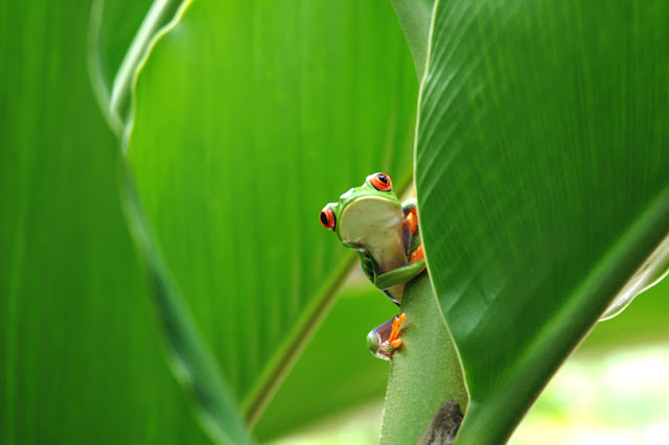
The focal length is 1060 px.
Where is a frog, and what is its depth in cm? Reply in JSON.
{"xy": [381, 246], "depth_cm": 29.6}
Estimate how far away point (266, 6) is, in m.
0.386
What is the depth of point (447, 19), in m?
0.250
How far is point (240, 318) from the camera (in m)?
0.402
